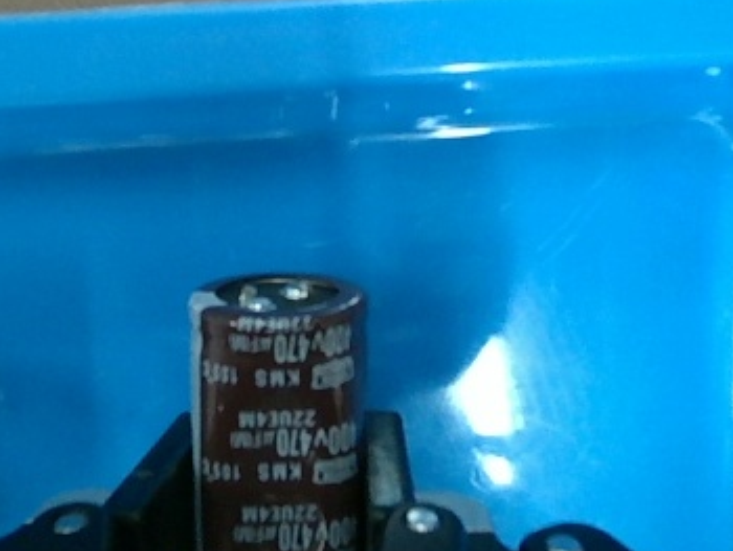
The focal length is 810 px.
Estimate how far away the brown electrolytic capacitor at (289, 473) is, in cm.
13.3
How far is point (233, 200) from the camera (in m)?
0.159
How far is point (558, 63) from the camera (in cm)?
12.5
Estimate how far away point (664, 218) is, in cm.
16.1
